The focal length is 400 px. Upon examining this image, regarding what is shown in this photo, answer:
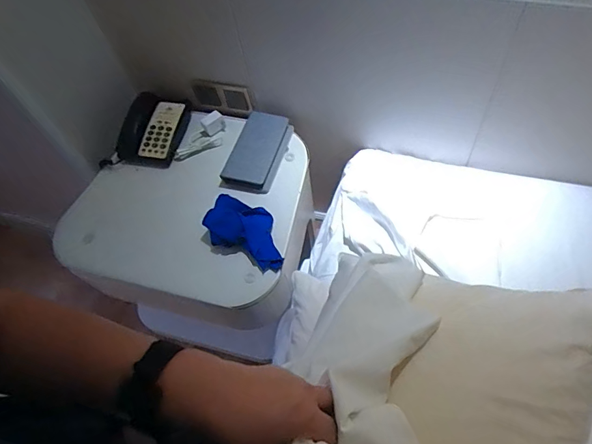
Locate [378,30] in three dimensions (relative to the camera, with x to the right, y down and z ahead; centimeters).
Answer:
(19.4, -44.8, 93.5)

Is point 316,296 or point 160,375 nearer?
point 160,375

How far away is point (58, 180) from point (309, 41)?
3.136ft

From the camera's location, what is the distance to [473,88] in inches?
37.58

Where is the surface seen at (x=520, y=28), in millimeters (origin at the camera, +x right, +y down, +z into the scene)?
(437, -377, 760)

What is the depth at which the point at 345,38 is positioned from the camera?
99.9 cm

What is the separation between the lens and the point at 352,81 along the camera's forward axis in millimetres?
1146

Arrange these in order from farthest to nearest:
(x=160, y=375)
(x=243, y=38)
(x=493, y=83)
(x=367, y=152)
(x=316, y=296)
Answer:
(x=367, y=152)
(x=243, y=38)
(x=493, y=83)
(x=316, y=296)
(x=160, y=375)

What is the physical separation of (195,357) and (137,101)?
1.052 meters

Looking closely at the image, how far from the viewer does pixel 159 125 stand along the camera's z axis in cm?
114.6

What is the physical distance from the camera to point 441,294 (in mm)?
546

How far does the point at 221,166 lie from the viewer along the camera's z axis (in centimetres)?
108.5

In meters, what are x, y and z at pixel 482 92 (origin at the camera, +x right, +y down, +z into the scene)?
(0.450, -0.313, 0.947)

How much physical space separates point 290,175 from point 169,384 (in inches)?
30.23

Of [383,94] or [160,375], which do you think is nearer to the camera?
[160,375]

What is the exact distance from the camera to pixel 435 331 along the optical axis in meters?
0.486

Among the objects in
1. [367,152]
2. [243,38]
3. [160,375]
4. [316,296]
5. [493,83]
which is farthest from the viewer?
[367,152]

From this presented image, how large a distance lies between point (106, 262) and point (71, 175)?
518 millimetres

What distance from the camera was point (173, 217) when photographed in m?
1.052

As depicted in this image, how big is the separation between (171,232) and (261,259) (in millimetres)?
253

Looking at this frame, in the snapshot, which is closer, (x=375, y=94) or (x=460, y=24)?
(x=460, y=24)

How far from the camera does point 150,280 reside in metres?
0.958

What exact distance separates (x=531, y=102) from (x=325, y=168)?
26.17 inches
